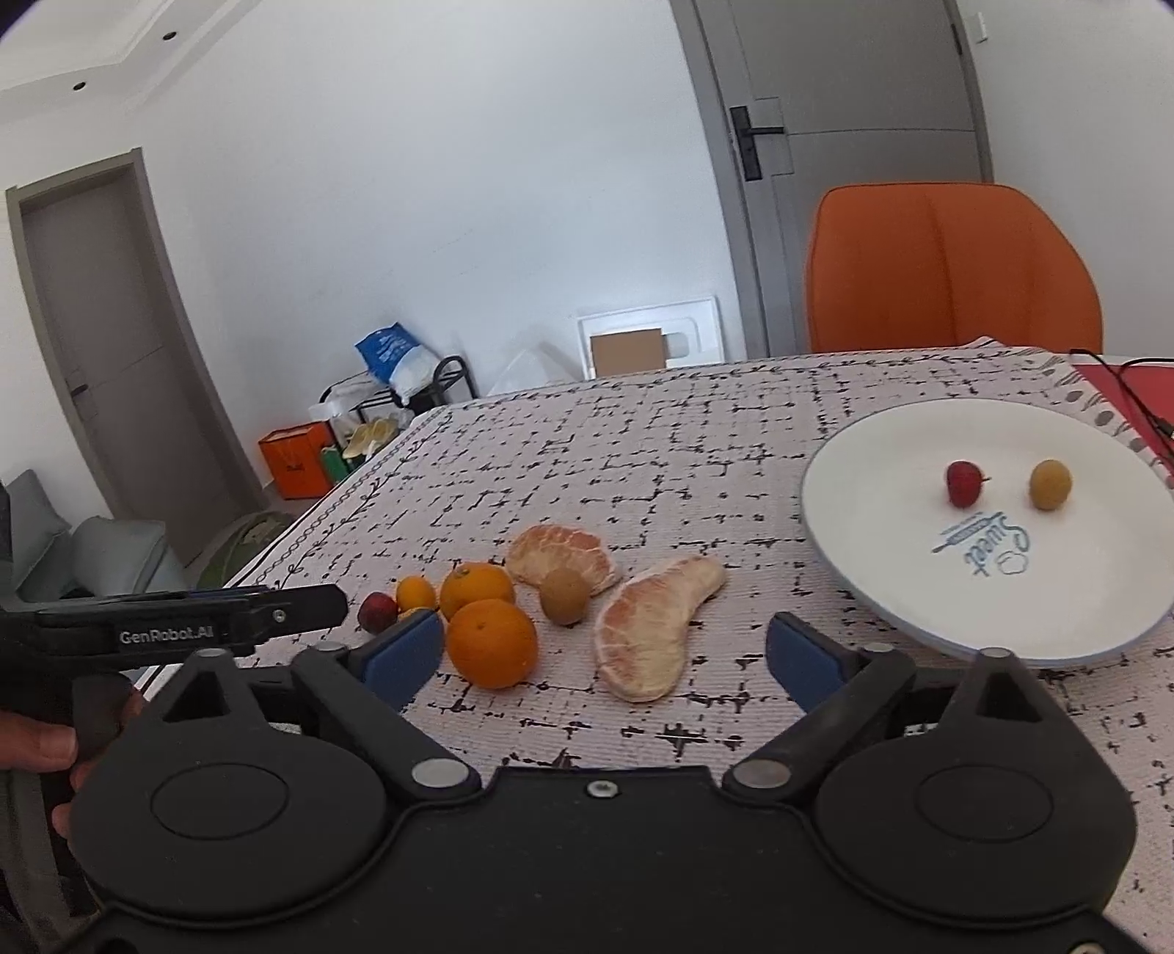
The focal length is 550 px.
### If a robot asked for the rightmost of the brown kiwi located at (563,596) and the yellow-brown fruit located at (1050,483) picked the brown kiwi located at (563,596), did it make a mistake?
[1] yes [2] no
[1] yes

### If I drag the brown kiwi located at (563,596) straight toward the red fruit located at (963,483), which way does it move in the image, right or left?
[1] left [2] right
[2] right

### Suppose a fan blew on the white plate located at (881,558) from the side that faces the centre of the picture. Which way would it get pushed, left or right?
[1] right [2] left
[1] right

